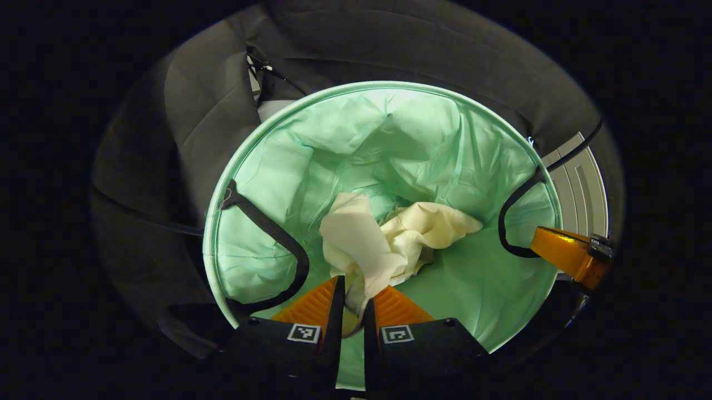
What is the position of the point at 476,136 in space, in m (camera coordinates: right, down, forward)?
(0.163, -0.100, 0.181)

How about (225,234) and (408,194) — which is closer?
(225,234)

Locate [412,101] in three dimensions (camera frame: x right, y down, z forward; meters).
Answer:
(0.068, -0.136, 0.171)

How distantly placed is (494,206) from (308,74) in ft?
2.900

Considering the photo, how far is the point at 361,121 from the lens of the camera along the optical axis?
0.184 m

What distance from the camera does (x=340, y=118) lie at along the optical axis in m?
0.174

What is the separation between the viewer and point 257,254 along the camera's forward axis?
0.135m

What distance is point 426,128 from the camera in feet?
0.642

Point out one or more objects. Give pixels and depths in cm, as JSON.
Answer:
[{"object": "hamper", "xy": [222, 183], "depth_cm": 11.0}]

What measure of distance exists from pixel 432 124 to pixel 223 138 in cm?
61.2

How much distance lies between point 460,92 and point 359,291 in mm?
917

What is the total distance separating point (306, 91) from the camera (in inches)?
27.03

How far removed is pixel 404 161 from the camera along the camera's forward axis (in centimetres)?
28.3

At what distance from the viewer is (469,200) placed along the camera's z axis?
0.254 m

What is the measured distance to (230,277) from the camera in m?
0.102

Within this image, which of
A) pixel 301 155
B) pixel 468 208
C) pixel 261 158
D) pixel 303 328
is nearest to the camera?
pixel 303 328

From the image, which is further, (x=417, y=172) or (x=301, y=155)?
(x=417, y=172)

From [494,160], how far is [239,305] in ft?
1.090
